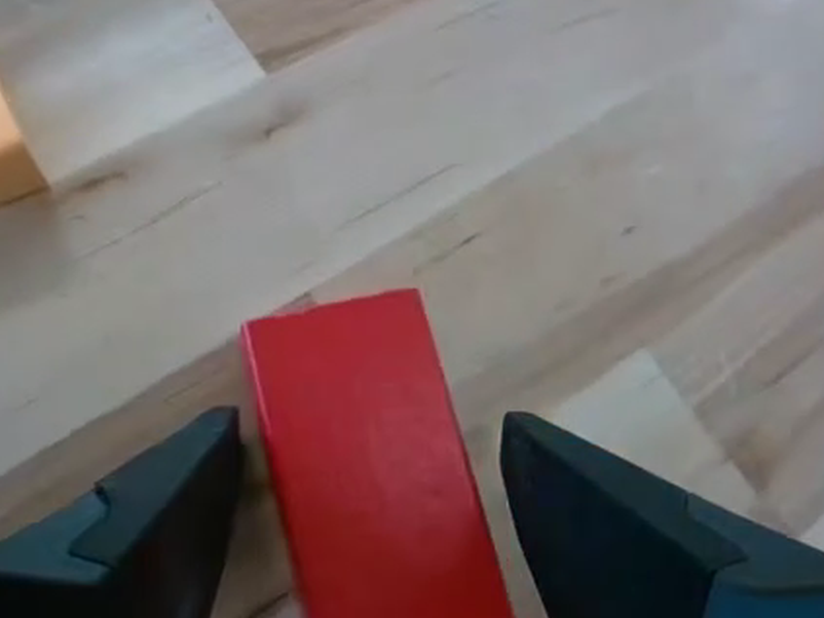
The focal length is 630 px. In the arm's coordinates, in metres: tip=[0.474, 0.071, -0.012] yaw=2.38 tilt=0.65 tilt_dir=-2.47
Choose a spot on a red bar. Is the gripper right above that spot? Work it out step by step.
Red bar: at (376, 486)
Going straight down, the gripper lands at: (381, 443)
Gap right in the picture ≈ -0.004 m
Gap up in the picture ≈ -0.008 m
Picture right, in the arm's axes = (cos(yaw), sin(yaw)) = (cos(2.38), sin(2.38)) = (-0.724, 0.690)
Picture up, in the arm's axes = (-sin(yaw), cos(yaw)) = (-0.690, -0.724)
Move = gap right · picture right + gap up · picture up = -0.004 · (-0.724, 0.690) + (-0.008) · (-0.690, -0.724) = (0.008, 0.003) m
Target = tip + move = (0.474, 0.071) + (0.008, 0.003) = (0.482, 0.074) m
Length of the move = √(0.008² + 0.003²) = 0.009 m
Lined up (within 0.02 m)? 0.009 < 0.02, so yes
